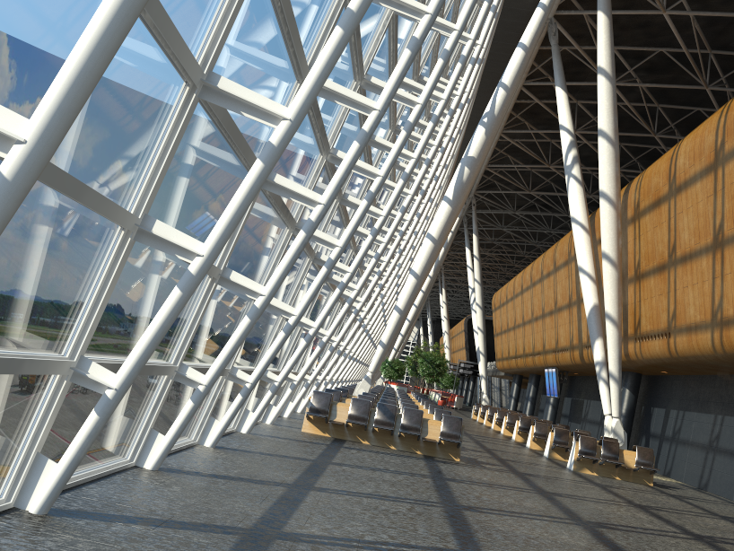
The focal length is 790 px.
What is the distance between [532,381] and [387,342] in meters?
23.0

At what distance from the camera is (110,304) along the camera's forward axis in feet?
19.6

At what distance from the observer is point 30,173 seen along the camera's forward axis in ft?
9.58

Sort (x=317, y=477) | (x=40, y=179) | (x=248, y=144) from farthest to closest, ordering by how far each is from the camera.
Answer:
1. (x=317, y=477)
2. (x=248, y=144)
3. (x=40, y=179)

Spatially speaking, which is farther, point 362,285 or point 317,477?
point 362,285

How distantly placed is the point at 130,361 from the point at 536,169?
51.8m

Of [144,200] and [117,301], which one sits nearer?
[144,200]

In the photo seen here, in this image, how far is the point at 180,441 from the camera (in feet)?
33.3

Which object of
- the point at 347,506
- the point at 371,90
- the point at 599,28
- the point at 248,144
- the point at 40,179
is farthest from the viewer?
the point at 599,28

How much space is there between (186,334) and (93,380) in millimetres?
2697

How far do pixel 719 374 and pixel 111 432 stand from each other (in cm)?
1802

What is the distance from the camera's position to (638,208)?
2187 cm

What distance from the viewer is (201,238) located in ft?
24.5

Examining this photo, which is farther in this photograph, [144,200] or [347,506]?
[347,506]

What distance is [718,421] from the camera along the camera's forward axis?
20.4 meters

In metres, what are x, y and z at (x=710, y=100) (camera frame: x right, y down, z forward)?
(17.09, -8.58, 41.63)

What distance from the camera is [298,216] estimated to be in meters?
11.2

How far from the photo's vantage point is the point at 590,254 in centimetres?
2578

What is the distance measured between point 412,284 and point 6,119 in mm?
20504

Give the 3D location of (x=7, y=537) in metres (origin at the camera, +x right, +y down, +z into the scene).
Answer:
(-2.24, 1.63, 4.69)

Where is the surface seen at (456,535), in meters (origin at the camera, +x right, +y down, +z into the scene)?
(0.89, 2.55, 7.60)

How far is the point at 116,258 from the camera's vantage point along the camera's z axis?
223 inches

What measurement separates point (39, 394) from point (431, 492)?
629 cm
